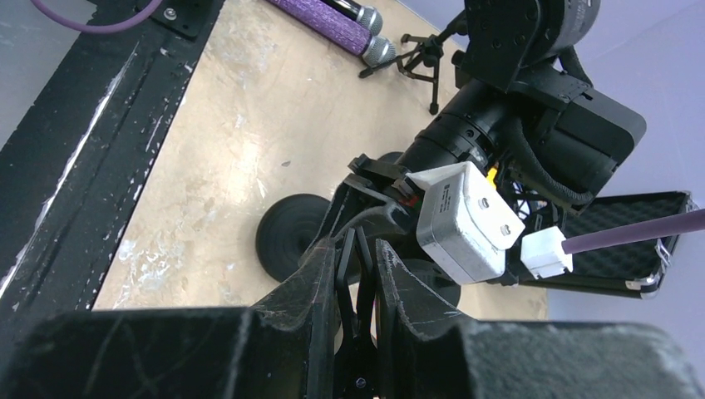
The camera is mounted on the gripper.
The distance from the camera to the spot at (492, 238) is 16.4 cm.
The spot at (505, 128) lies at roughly 24.9 cm from the camera.
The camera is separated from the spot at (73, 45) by 37.3 cm.
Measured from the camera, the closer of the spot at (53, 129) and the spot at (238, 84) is the spot at (53, 129).
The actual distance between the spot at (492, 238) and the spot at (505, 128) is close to 11.6 cm.
